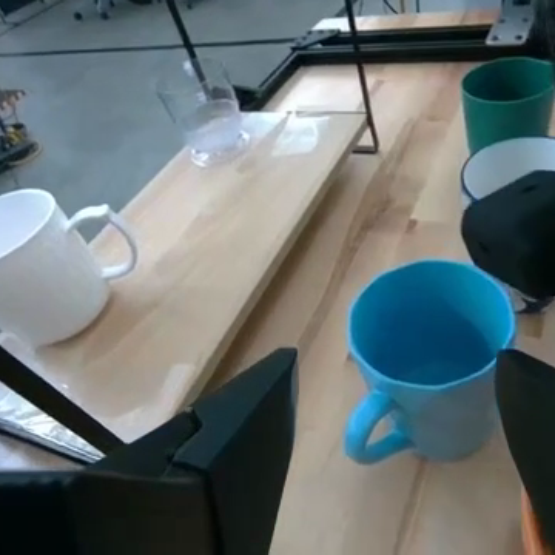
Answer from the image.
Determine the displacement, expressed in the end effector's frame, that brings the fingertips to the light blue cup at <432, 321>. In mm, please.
right: 40 millimeters / down: 76 millimeters / forward: 193 millimeters
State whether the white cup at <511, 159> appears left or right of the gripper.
right
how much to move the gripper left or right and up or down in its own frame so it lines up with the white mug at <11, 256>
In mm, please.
left: 226 millimeters / down: 36 millimeters
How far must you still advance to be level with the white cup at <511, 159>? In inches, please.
10.1 inches
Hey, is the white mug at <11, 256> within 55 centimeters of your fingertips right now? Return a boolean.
true
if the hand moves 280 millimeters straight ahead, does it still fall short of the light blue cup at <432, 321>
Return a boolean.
false
